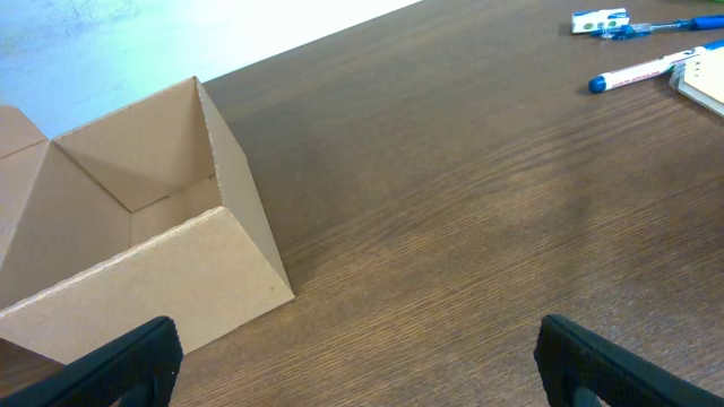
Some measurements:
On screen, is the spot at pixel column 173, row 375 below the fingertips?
Yes
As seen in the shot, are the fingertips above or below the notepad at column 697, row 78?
Below
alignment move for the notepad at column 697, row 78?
Right: 11.2 inches; up: 1.3 inches
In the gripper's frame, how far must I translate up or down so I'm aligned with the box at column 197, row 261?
Down: 1.9 inches
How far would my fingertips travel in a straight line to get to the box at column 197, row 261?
5.7 inches
